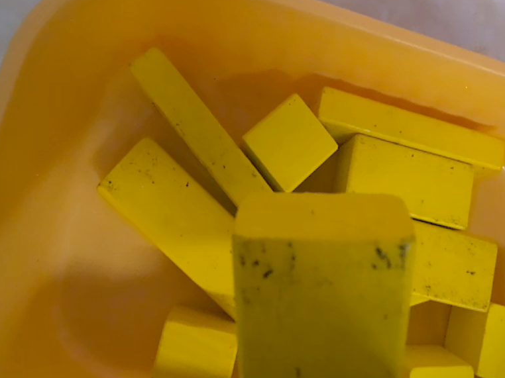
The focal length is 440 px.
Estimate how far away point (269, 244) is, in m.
0.067
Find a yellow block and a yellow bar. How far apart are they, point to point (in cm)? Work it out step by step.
Yellow block: pixel (323, 251), depth: about 6.7 cm
Yellow bar: pixel (350, 116), depth: about 19.5 cm
Offset across the image: about 3.7 cm
Depth offset = 19.5 - 6.7 = 12.8 cm
Total distance = sqrt(offset across the image^2 + depth offset^2) = sqrt(3.7^2 + 12.8^2) = 13.3 cm
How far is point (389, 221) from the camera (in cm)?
7.2
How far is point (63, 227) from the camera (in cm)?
18.8
